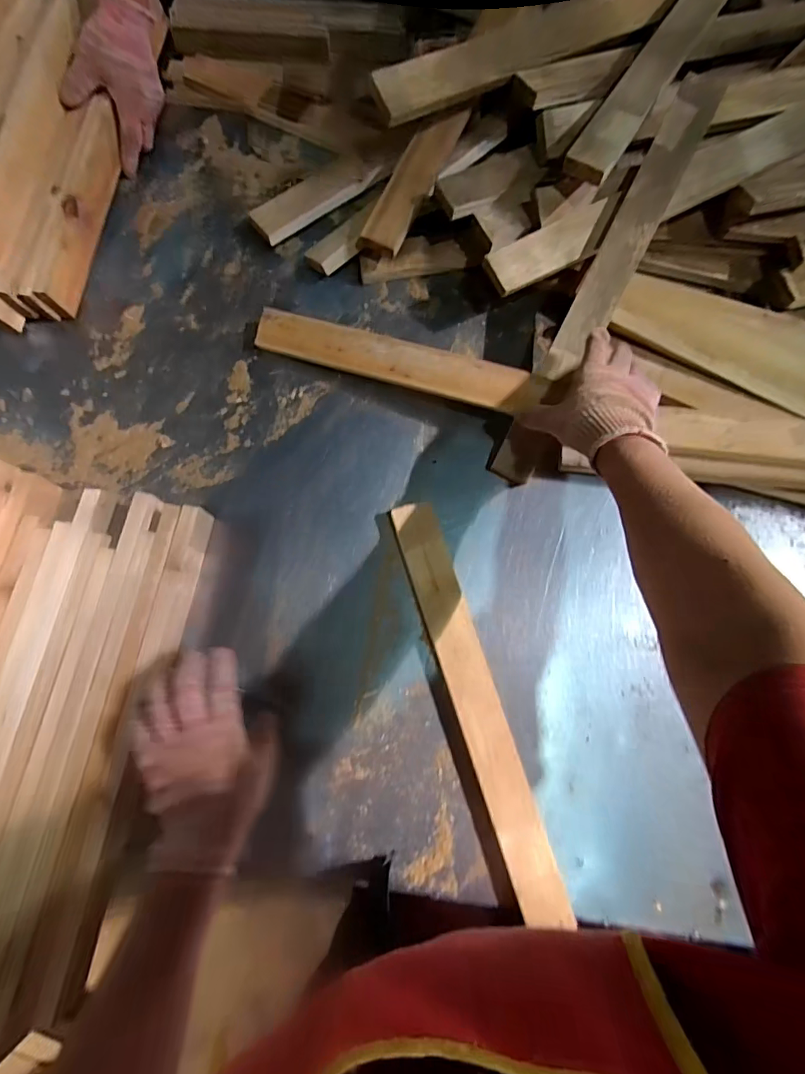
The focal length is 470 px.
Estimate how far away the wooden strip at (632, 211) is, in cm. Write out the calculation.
Endpoints: (707, 77), (558, 376)
Actual size ≈ 40.1 cm
Size in pixels = √((707 − 558)² + (376 − 77)²) = 334 px
Distance from the camera = focal length × actual size ÷ size in pixels = 470 × 40.1 ÷ 334 = 56.4 cm
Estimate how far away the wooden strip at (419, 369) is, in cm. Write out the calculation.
Endpoints: (257, 326), (540, 398)
Actual size ≈ 36.6 cm
Size in pixels = √((540 − 257)² + (398 − 326)²) = 292 px
Distance from the camera = focal length × actual size ÷ size in pixels = 470 × 36.6 ÷ 292 = 58.9 cm
